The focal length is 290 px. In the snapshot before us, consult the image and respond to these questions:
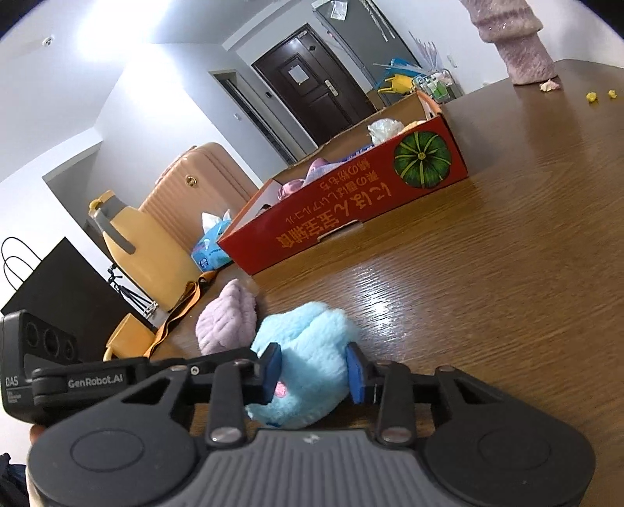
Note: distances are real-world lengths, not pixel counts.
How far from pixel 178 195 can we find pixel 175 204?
0.094 ft

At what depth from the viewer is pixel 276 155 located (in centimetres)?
344.4

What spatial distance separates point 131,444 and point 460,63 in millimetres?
1889

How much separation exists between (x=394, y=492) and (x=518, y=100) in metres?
0.521

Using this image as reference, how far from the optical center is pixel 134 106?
2.387 meters

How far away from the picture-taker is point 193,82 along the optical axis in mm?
2449

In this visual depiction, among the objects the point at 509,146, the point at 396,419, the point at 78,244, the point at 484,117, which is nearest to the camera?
the point at 396,419

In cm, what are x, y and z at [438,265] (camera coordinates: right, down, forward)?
(9.1, -1.2, 19.7)

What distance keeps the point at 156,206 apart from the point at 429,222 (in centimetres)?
64.7

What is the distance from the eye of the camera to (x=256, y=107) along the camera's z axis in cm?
359.1

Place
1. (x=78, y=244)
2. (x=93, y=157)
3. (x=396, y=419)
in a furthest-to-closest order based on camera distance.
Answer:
1. (x=93, y=157)
2. (x=78, y=244)
3. (x=396, y=419)

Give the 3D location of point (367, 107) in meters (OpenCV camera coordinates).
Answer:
(0.882, -2.814, 4.022)

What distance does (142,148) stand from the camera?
2735 mm

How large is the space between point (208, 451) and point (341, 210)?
0.293 meters

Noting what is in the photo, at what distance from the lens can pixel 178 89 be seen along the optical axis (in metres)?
2.260

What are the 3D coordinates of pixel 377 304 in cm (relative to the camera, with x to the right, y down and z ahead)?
(4.8, 1.7, 21.2)

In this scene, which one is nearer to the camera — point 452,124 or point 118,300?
point 452,124

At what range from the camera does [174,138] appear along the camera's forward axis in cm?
262.8

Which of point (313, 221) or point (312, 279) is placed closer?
point (312, 279)

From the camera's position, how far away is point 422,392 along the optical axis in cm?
8.5

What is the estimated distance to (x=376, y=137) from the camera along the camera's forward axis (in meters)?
0.392

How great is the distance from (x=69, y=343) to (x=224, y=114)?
333.4cm

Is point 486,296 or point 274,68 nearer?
point 486,296
